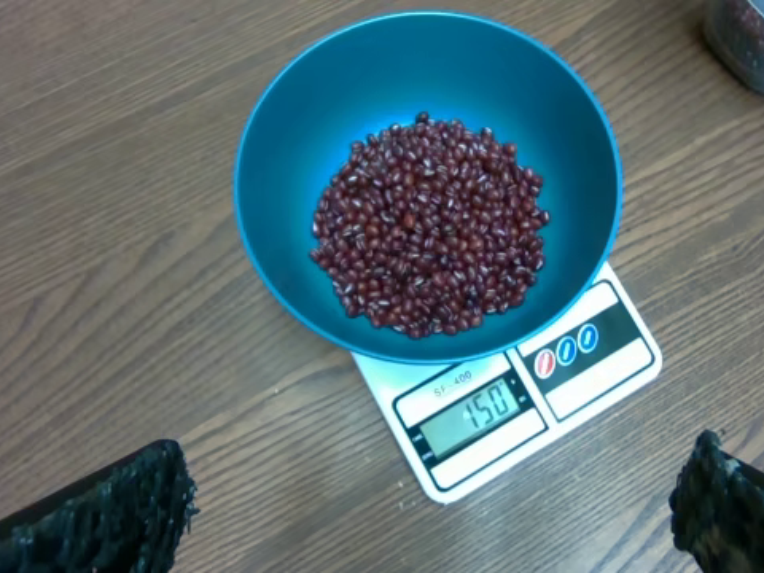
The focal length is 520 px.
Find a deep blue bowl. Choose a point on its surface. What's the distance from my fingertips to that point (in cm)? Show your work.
Where the fingertips would meet: pixel (436, 471), depth: about 9.5 cm
Deep blue bowl: pixel (446, 64), depth: about 27.0 cm
Ahead = object depth - fingertip depth = 27.0 - 9.5 = 17.5 cm
Right of the fingertips: about 0.3 cm
Down from the fingertips: about -15.1 cm
Total distance = sqrt(ahead^2 + right^2 + down^2) = sqrt(17.5^2 + 0.3^2 + (-15.1)^2) = 23.1 cm
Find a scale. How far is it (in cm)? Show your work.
Location: (475, 413)
Edges: (394, 433), (632, 307)
Apparent span = sqrt((632 - 394)^2 + (433 - 307)^2) = 269 px
True span: about 15.1 cm
Distance = focal length * true span / apparent span = 520 * 15.1 / 269 = 29.2 cm
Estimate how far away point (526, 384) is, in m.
0.284
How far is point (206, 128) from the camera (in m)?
0.342
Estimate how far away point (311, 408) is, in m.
0.294
